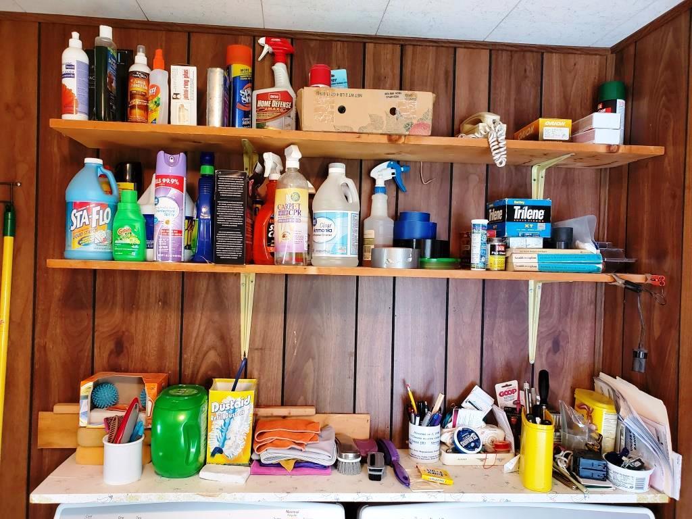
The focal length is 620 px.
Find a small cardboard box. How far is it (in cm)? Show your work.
Position in the image: (365, 111)
Edges: (297, 109), (432, 113)
Size in the image = sqrt((432 - 297)**2 + (113 - 109)**2) = 135 px
Physical size ~ 31.1 cm
Distance = focal length * physical size / size in the image = 620 * 31.1 / 135 = 142.8 cm
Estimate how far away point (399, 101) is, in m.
1.431
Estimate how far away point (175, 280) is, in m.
1.618
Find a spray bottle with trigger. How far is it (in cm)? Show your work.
Position in the image: (378, 210)
Edges: (368, 265), (392, 161)
Size in the image = sqrt((392 - 368)**2 + (265 - 161)**2) = 107 px
Physical size ~ 27.7 cm
Distance = focal length * physical size / size in the image = 620 * 27.7 / 107 = 160.5 cm
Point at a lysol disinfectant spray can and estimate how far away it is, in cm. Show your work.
Position in the image: (169, 207)
Edges: (167, 261), (171, 155)
Size in the image = sqrt((171 - 167)**2 + (261 - 155)**2) = 106 px
Physical size ~ 24.3 cm
Distance = focal length * physical size / size in the image = 620 * 24.3 / 106 = 142.1 cm
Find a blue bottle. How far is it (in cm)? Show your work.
Position in the image: (205, 210)
Edges: (203, 261), (206, 152)
Size in the image = sqrt((206 - 203)**2 + (261 - 152)**2) = 109 px
Physical size ~ 26.0 cm
Distance = focal length * physical size / size in the image = 620 * 26.0 / 109 = 147.9 cm
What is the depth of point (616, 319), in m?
1.648
